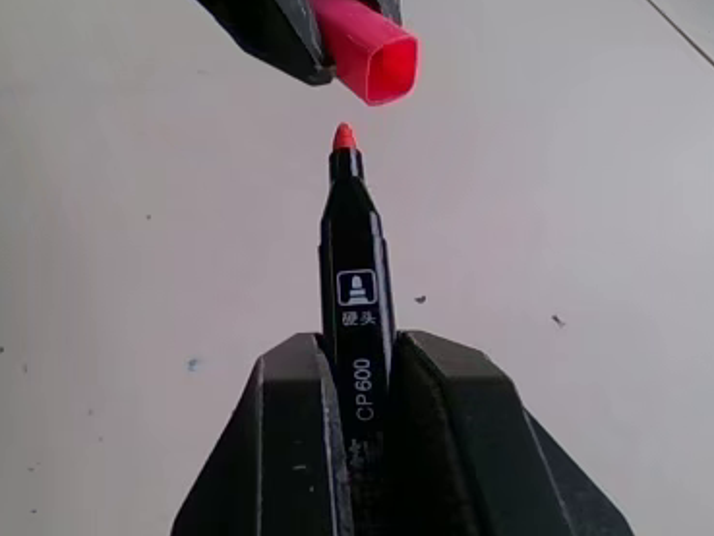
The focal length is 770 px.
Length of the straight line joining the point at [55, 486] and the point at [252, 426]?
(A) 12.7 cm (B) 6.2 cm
(A) 12.7 cm
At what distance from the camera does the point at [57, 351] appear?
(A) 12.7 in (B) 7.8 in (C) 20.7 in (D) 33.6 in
(B) 7.8 in
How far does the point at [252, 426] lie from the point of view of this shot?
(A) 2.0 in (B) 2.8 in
(B) 2.8 in
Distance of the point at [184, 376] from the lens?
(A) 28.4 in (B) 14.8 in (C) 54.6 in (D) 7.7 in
(D) 7.7 in
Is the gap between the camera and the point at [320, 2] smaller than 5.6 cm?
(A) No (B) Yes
(A) No
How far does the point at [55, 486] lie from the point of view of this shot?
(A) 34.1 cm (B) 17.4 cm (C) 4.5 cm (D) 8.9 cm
(B) 17.4 cm
